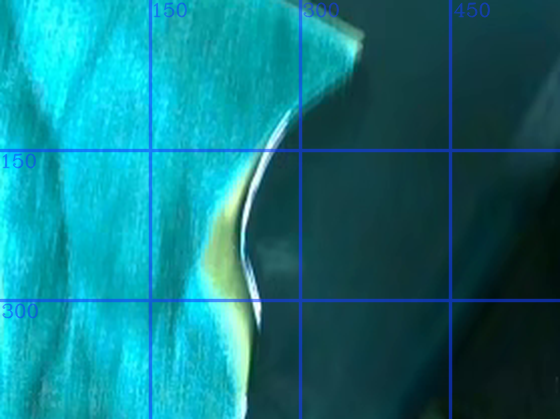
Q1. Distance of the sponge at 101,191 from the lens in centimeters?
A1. 11.6cm

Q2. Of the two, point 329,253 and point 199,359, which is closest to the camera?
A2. point 199,359

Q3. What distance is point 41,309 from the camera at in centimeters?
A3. 12.1cm

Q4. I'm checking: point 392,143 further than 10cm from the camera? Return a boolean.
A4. true

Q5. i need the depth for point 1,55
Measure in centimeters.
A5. 10.7cm

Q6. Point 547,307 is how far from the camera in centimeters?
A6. 14.9cm

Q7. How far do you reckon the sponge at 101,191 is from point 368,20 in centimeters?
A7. 6.9cm

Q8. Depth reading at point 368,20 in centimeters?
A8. 14.4cm

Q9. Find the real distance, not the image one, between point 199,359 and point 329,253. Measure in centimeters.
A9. 4.4cm

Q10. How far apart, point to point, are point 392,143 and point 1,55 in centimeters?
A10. 8.7cm

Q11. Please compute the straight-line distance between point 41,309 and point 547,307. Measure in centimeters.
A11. 10.5cm

